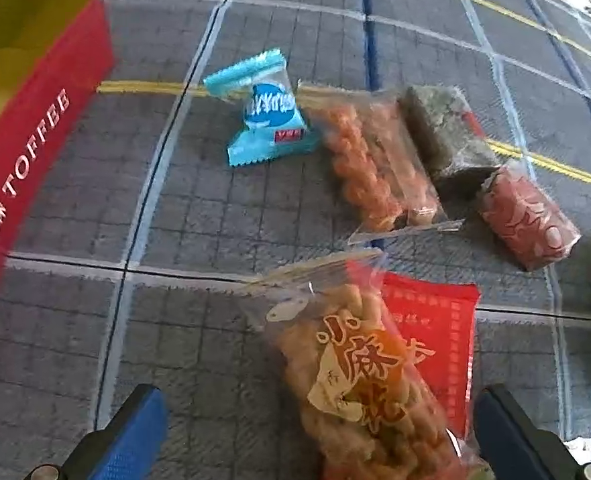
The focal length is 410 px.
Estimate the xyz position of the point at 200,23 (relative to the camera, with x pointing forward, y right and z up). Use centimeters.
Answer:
(24.4, -6.4, 14.5)

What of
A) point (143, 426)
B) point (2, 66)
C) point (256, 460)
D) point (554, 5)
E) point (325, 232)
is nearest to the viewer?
point (143, 426)

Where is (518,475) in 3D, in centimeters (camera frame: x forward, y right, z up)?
(6.9, 4.8, -5.0)

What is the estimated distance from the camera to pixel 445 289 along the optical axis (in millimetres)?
168

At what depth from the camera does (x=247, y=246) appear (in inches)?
6.83

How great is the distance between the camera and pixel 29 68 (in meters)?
0.208

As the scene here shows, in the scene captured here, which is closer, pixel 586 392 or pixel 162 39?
pixel 586 392

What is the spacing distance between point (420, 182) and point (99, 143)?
157mm

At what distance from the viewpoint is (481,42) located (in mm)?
291

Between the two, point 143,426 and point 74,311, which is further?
point 74,311

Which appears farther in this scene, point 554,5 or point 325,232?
point 554,5

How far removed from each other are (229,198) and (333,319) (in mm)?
78

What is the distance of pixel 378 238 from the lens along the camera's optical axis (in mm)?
184

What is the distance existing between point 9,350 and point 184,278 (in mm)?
83

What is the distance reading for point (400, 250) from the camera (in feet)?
0.602

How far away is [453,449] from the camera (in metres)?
0.113

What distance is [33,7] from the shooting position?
0.186 metres

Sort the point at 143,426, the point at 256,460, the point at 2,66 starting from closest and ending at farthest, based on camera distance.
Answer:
the point at 143,426 → the point at 256,460 → the point at 2,66

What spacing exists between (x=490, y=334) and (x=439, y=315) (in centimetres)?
3.7

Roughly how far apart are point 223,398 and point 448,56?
269mm

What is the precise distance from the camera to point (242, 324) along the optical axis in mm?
157

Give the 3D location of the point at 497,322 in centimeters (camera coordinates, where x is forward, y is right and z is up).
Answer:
(17.4, 9.4, -3.7)

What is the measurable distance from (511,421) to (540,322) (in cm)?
12.3
